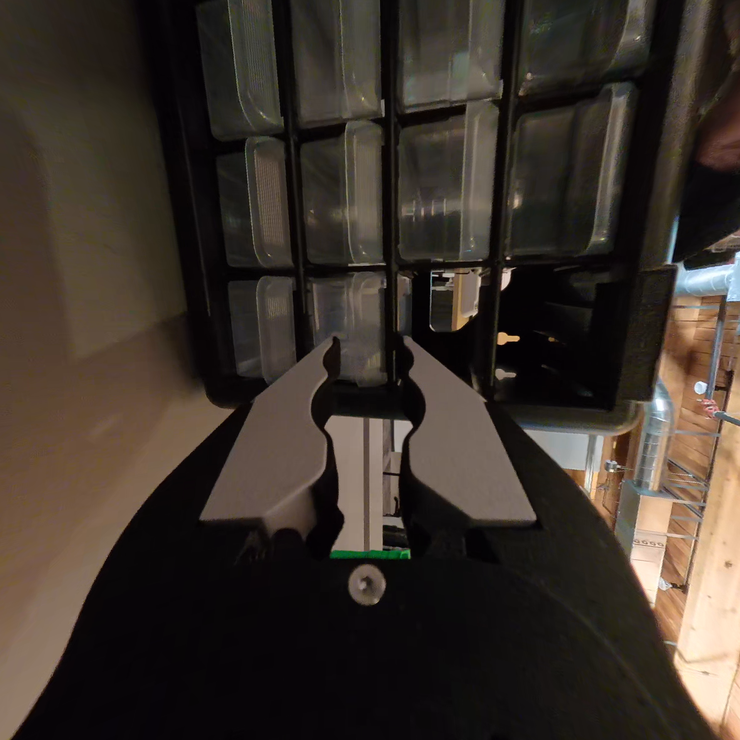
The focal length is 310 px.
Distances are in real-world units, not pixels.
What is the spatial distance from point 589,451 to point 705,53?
5.430m

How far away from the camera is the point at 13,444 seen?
10.0cm

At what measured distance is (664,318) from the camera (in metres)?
0.115

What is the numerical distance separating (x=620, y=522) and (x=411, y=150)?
4.308m

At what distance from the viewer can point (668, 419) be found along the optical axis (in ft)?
9.087

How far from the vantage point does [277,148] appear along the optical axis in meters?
0.141

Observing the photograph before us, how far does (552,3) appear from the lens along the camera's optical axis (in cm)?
11.0

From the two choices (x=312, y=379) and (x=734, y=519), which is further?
(x=734, y=519)

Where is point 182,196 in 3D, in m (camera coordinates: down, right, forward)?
(-0.082, -0.089, 0.148)

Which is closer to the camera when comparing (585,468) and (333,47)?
(333,47)

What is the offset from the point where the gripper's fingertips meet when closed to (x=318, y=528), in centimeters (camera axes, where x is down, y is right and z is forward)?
(18.5, -5.6, 18.2)

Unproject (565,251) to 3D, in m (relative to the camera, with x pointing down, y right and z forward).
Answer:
(-0.048, 0.080, 0.126)

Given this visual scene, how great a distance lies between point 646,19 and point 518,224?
67 mm

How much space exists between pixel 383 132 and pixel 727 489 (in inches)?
154.83

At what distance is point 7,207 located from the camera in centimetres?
9.7

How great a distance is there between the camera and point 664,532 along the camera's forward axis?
9.487 ft

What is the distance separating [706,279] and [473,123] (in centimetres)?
330.8

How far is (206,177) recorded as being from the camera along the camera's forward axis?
15.0 centimetres

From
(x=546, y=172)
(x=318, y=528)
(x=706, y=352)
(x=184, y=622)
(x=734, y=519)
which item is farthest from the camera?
(x=706, y=352)

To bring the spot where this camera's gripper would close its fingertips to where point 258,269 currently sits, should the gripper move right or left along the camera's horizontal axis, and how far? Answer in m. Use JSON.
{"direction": "left", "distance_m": 0.058}

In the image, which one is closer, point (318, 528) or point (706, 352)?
point (318, 528)

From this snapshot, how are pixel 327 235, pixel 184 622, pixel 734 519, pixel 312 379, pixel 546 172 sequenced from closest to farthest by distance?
pixel 184 622
pixel 312 379
pixel 546 172
pixel 327 235
pixel 734 519

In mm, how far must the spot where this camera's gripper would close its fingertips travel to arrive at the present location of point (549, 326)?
114

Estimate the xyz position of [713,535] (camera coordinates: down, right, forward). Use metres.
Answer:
(1.401, 2.900, 2.621)

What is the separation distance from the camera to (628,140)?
0.111 m

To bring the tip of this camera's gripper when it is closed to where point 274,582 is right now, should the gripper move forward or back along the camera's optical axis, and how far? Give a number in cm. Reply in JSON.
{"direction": "back", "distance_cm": 10.3}

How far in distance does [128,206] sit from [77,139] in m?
0.025
